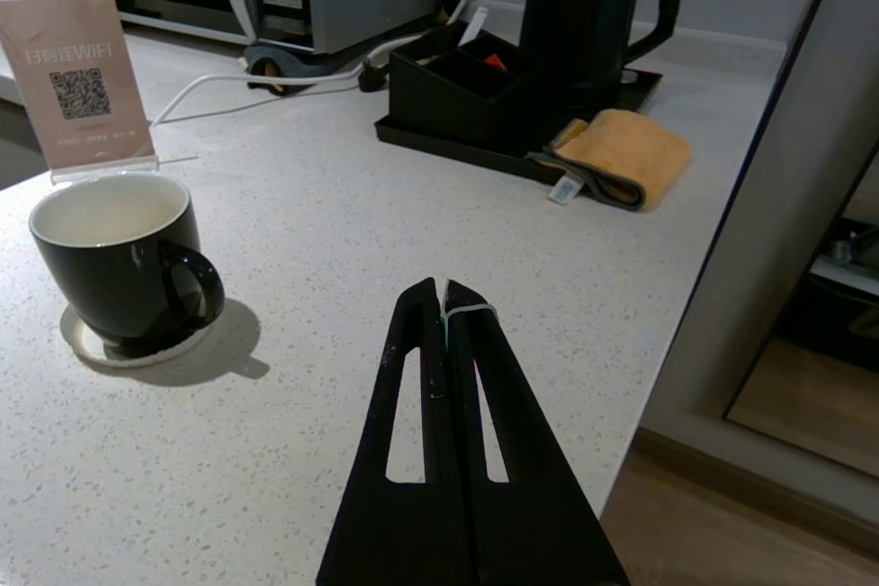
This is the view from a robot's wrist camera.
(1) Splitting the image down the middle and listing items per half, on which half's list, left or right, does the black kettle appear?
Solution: right
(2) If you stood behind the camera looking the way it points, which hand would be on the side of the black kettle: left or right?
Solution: right
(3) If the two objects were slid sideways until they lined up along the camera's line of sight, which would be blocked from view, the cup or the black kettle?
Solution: the black kettle
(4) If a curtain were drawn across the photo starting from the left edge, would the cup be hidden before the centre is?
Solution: yes
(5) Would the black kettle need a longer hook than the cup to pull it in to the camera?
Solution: yes
